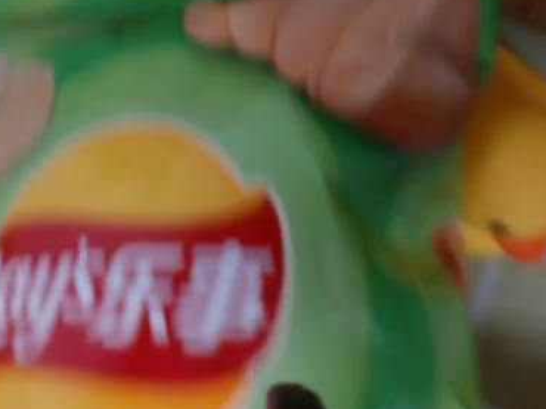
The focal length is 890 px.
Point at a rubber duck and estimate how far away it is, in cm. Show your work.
Position in the image: (515, 185)
Opposite edges: (512, 257), (536, 73)
Size in pixels = sqrt((536 - 512)^2 + (257 - 73)^2) = 186 px
Physical size: about 4.1 cm
Depth = focal length * physical size / size in pixels = 890 * 4.1 / 186 = 19.6 cm
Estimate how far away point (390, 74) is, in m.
0.16
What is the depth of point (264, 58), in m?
0.16
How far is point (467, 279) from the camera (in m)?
0.22
